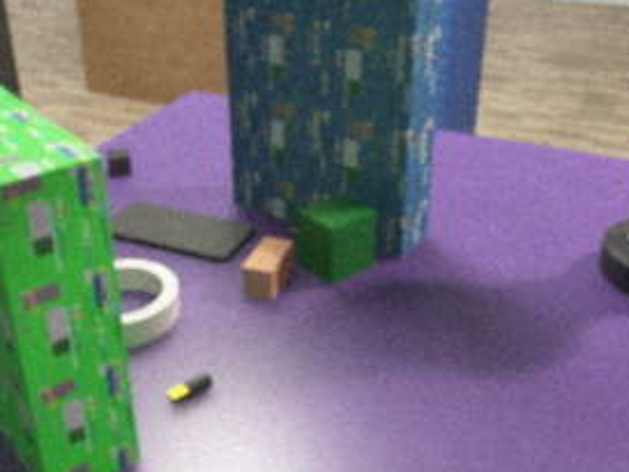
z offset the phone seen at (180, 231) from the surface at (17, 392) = 307 millimetres.
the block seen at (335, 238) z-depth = 687 millimetres.
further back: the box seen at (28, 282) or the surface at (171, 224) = The surface at (171, 224).
